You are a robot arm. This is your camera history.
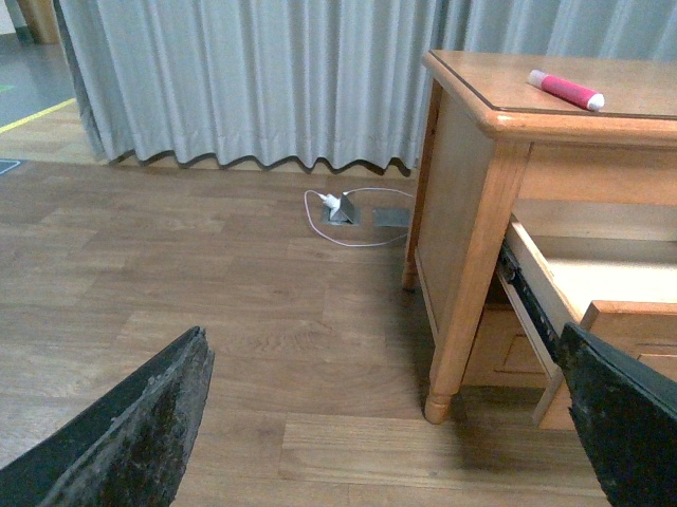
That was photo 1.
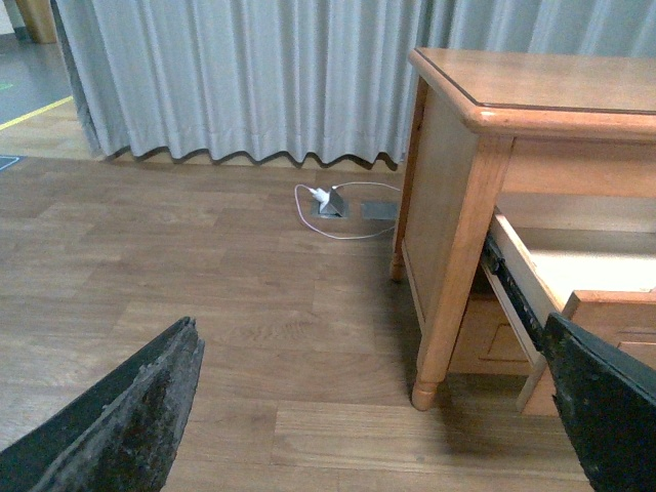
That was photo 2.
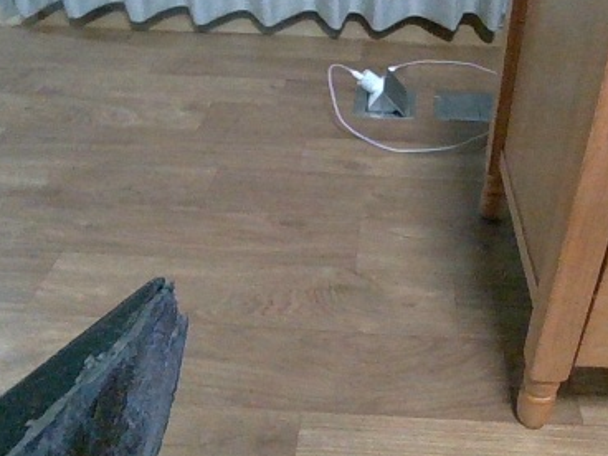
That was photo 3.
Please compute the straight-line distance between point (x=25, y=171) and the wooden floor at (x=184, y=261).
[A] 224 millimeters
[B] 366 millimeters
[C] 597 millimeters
[B]
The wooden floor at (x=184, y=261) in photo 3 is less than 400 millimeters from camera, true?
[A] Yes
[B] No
[B]
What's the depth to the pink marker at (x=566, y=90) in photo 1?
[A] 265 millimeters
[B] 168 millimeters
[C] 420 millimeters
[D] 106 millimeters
[C]
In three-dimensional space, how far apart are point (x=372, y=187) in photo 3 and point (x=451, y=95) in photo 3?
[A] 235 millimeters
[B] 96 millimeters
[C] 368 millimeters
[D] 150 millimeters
[C]
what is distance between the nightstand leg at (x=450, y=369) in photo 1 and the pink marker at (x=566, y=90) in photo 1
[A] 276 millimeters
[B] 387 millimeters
[B]
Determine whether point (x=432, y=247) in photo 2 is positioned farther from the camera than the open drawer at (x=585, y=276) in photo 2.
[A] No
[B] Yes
[B]
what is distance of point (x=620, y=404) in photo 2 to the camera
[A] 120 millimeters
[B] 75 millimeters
[B]
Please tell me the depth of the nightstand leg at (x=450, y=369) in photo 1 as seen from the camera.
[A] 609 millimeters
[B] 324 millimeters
[A]
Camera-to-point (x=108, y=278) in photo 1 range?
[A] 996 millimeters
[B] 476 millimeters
[A]
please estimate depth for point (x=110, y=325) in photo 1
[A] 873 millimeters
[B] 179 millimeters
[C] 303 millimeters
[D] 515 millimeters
[A]
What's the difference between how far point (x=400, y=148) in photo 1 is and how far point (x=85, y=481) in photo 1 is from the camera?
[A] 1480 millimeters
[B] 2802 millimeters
[A]
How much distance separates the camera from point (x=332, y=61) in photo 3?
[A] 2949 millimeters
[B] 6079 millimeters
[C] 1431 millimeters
[C]
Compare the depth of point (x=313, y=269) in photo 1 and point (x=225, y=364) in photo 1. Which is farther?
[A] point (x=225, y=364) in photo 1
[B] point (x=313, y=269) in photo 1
[B]
